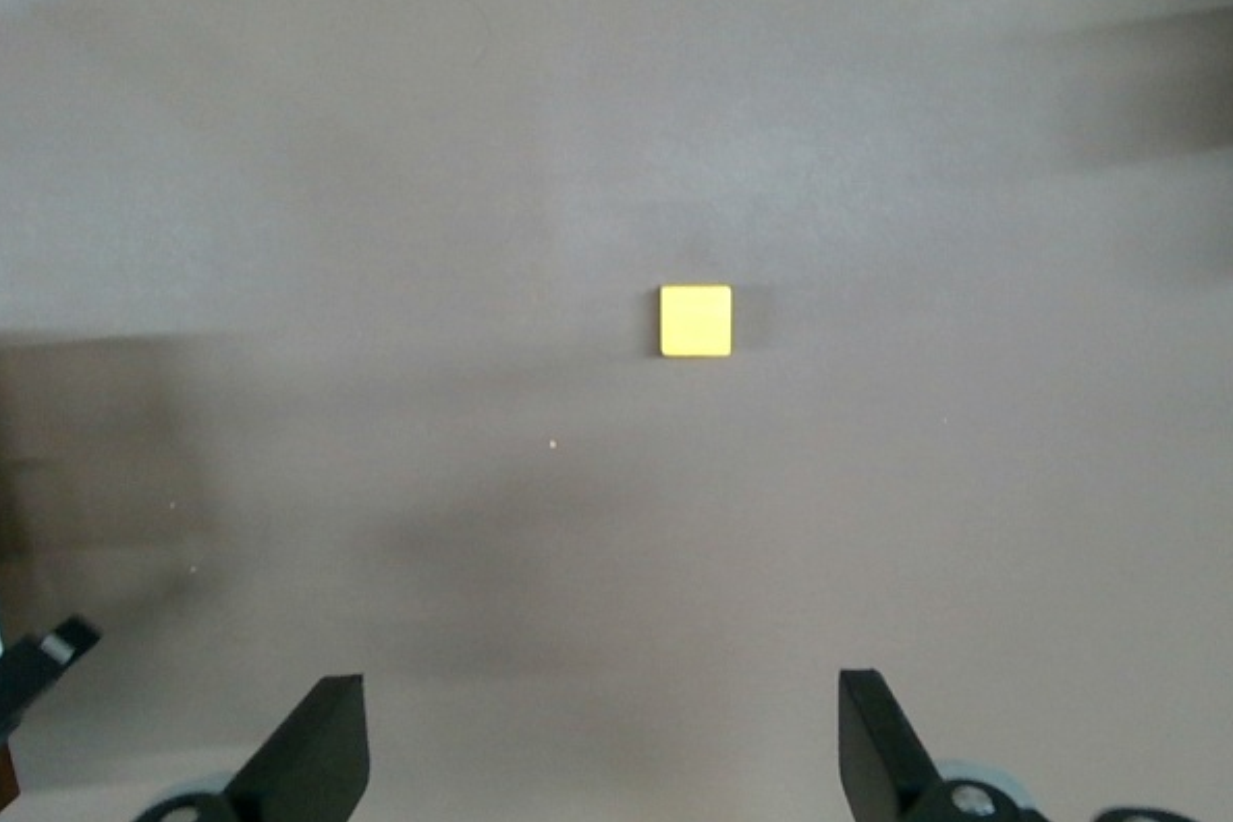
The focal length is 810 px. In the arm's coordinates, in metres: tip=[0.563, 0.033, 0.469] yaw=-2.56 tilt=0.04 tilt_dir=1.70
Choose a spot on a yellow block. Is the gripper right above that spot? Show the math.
Yellow block: pixel (696, 310)
Spot straight below the gripper: (648, 379)
Offset right in the picture ≈ 0.037 m
Offset up in the picture ≈ 0.056 m
Picture right, in the arm's axes = (cos(yaw), sin(yaw)) = (cos(-2.56), sin(-2.56)) = (-0.836, -0.549)
Picture up, in the arm's axes = (-sin(yaw), cos(yaw)) = (0.549, -0.836)
Move = offset right · picture right + offset up · picture up = 0.037 · (-0.836, -0.549) + 0.056 · (0.549, -0.836) = (0.000, -0.067) m
New position = tip + move = (0.563, 0.033) + (0.000, -0.067) = (0.563, -0.034) m
Distance to move = √(0.000² + (-0.067)²) = 0.067 m
Lined up (within 0.02 m)? 0.067 ≥ 0.02, so no
